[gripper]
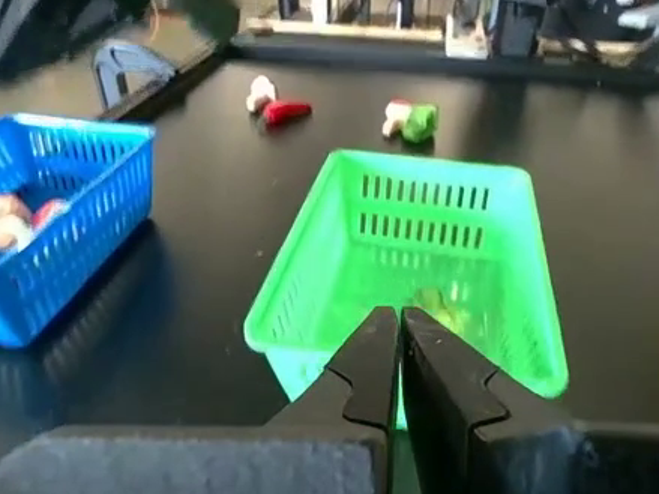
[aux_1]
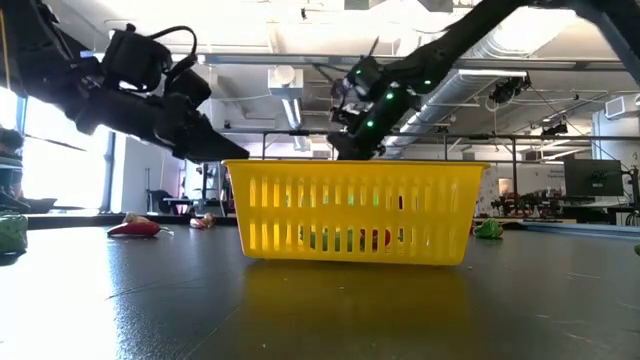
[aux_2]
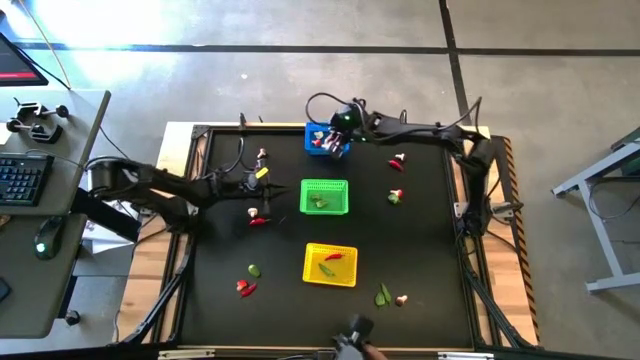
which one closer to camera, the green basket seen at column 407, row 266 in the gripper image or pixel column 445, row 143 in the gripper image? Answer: The green basket seen at column 407, row 266 in the gripper image
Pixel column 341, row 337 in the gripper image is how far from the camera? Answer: 9.4 inches
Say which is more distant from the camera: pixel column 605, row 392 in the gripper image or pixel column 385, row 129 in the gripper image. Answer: Pixel column 385, row 129 in the gripper image
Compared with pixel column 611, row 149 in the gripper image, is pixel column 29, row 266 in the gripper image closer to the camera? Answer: Yep
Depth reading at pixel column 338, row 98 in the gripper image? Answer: 19.9 inches
